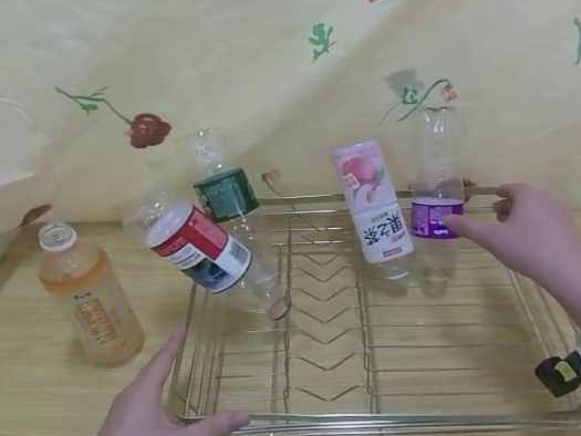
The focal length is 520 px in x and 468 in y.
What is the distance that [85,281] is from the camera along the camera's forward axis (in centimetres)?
52.4

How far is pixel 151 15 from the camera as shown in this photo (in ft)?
1.74

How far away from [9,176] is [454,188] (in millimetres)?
528

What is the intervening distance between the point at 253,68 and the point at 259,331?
350 mm

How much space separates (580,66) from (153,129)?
532 mm

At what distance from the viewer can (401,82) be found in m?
0.62

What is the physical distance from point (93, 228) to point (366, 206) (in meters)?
0.45

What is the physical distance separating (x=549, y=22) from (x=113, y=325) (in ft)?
1.98

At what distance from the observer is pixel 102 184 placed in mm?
755

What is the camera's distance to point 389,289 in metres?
0.69

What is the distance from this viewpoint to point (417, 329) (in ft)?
2.07

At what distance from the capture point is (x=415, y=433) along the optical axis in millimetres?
548

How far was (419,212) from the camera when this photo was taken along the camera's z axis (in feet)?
2.04

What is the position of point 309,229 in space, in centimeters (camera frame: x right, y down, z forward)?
(2.6, 1.6, 70.5)

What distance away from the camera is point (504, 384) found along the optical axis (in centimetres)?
58.1

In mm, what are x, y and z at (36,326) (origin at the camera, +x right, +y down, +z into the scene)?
(-320, 150, 694)

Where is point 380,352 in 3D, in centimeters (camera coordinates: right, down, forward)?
(10.4, 17.0, 61.0)
